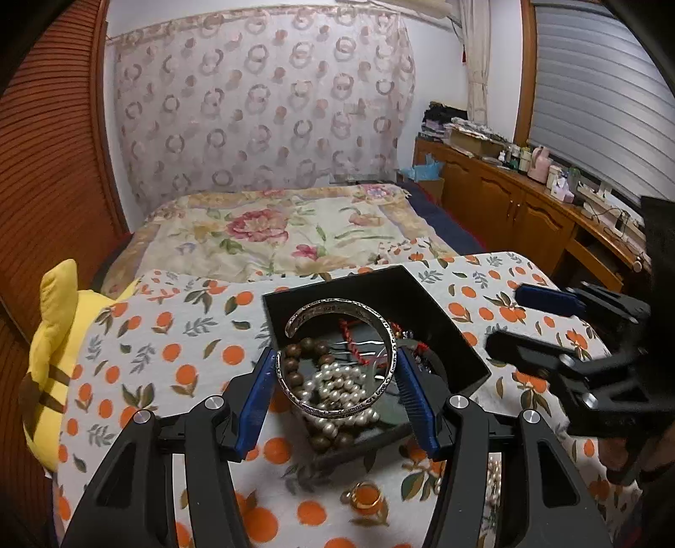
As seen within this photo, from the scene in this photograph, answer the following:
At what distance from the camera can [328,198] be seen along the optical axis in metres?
1.213

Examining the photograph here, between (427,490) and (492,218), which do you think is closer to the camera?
(427,490)

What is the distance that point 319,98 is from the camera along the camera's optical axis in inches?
60.27

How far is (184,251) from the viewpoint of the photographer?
80.0 centimetres

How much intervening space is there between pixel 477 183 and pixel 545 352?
1.692 m

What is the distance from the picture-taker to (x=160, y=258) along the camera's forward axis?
725 mm

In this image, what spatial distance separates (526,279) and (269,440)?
0.407 metres

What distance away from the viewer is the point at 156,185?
5.032 ft

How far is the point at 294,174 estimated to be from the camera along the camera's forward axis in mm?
1871

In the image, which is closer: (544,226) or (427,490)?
(427,490)

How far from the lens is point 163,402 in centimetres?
16.9

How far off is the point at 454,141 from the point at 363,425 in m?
1.971

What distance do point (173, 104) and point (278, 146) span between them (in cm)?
89.9

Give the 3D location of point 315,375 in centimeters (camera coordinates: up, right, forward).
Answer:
(-6.4, -1.6, 18.1)

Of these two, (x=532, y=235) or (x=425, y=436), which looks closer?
(x=425, y=436)

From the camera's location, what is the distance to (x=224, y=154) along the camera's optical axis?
1.595 metres

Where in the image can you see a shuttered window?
(599,93)

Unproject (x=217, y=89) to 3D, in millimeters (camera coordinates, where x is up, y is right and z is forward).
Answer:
(1366, -827, 1268)
